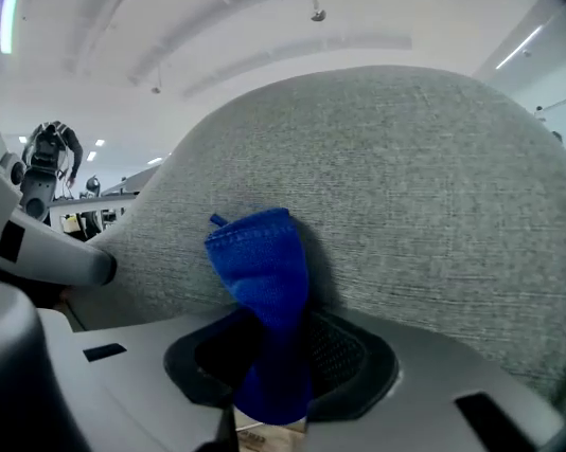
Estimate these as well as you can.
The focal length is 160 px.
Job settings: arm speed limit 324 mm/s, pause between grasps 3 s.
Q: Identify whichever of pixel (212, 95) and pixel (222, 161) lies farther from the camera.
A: pixel (212, 95)
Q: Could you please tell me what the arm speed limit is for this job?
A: The arm speed limit for this job is 324 mm/s.
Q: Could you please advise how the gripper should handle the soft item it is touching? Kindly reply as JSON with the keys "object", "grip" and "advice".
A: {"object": "blue cloth", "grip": "gentle but firm pinch", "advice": "Keep the fabric held between both fingers and move slowly so that it does not slip or snag."}
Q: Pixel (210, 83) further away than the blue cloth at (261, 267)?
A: yes
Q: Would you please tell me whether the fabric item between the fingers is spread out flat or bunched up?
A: It is bunched up rather than spread out flat.
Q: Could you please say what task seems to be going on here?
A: The gripper seems to be picking up or moving a piece of blue cloth.
